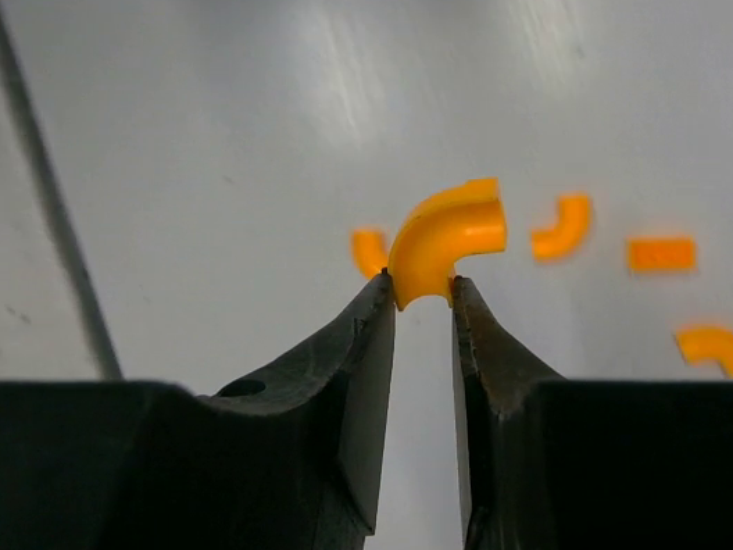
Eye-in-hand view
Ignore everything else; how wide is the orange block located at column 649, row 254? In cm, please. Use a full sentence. The physical width of the orange block located at column 649, row 254 comes out to 1.7 cm.
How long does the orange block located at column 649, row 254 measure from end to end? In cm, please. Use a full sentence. A ruler laid along the orange block located at column 649, row 254 would read about 3.3 cm.
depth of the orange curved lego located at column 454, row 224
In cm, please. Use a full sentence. The camera sees the orange curved lego located at column 454, row 224 at a depth of 13.5 cm.
